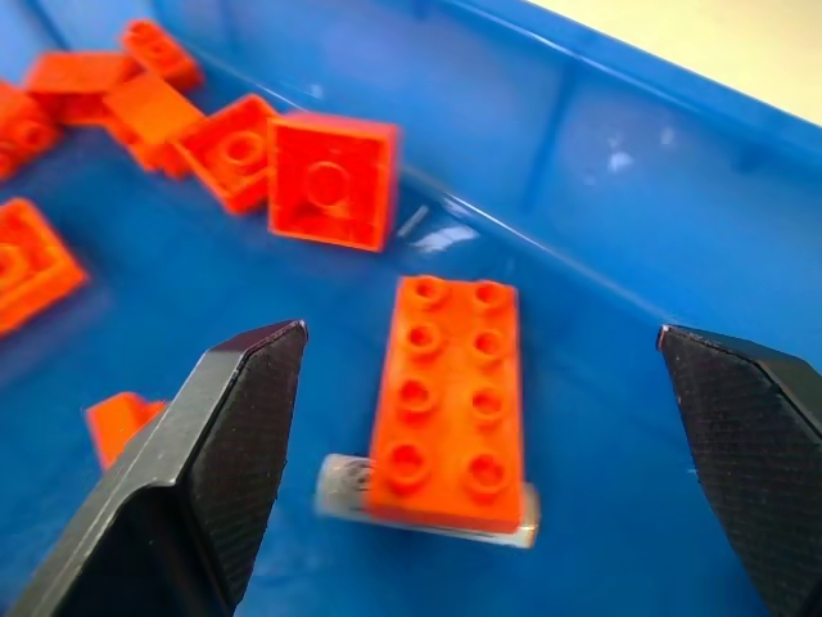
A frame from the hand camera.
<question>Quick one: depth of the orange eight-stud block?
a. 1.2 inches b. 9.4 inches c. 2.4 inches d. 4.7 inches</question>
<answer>d. 4.7 inches</answer>
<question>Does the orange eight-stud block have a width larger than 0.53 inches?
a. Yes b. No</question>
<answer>a. Yes</answer>
